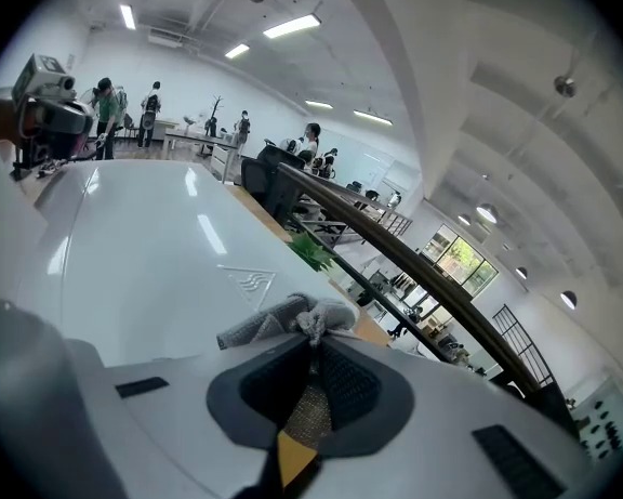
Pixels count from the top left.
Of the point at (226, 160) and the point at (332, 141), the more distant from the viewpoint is the point at (332, 141).
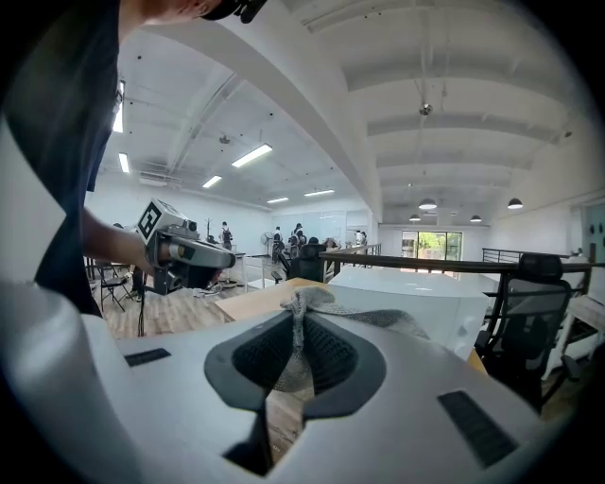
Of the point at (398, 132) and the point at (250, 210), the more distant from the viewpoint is the point at (250, 210).
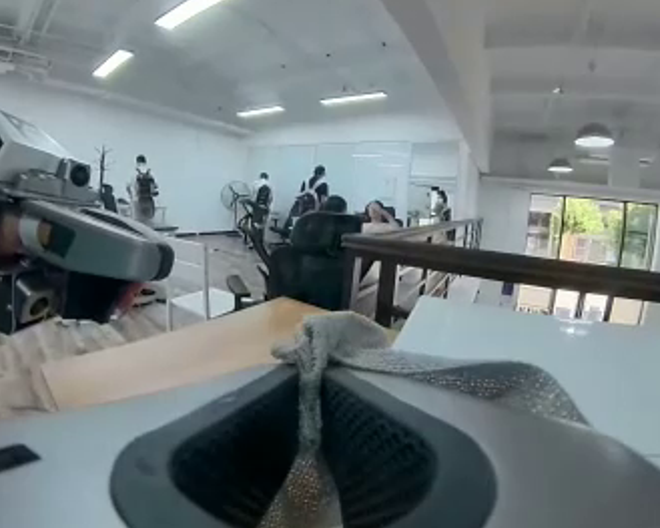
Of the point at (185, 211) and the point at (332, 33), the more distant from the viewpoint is the point at (185, 211).
